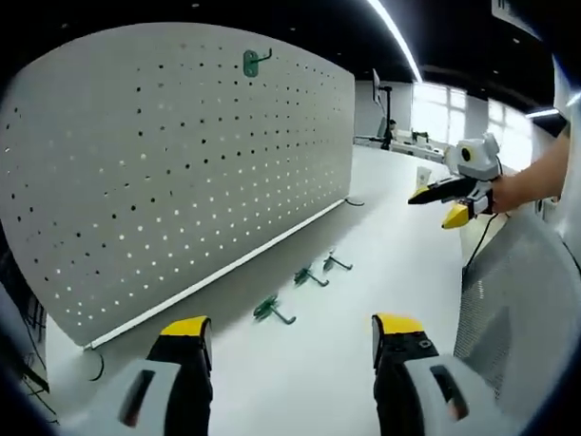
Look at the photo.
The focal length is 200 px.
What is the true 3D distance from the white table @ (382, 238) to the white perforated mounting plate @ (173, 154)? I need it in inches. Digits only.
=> 15.8
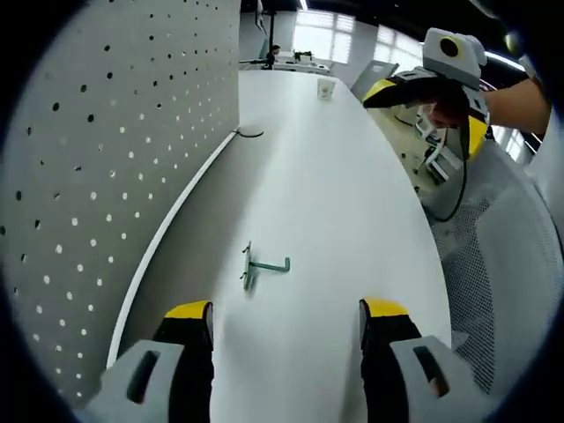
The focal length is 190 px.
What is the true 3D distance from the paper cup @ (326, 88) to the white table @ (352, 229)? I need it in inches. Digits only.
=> 24.2
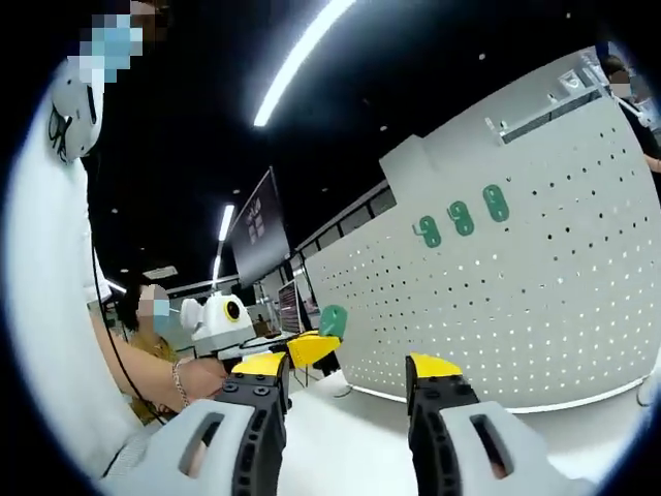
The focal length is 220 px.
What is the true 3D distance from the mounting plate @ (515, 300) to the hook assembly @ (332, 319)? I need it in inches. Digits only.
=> 8.8
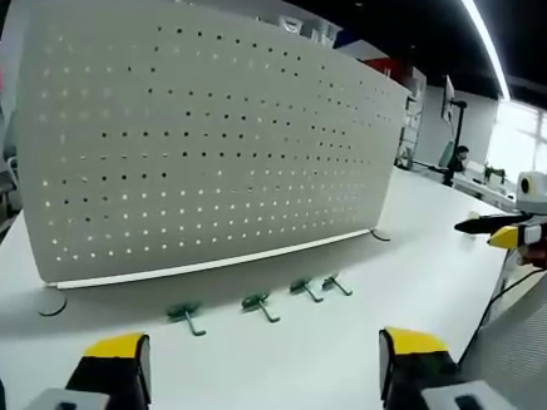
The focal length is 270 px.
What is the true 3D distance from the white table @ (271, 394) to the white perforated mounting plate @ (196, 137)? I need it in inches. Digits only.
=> 12.1
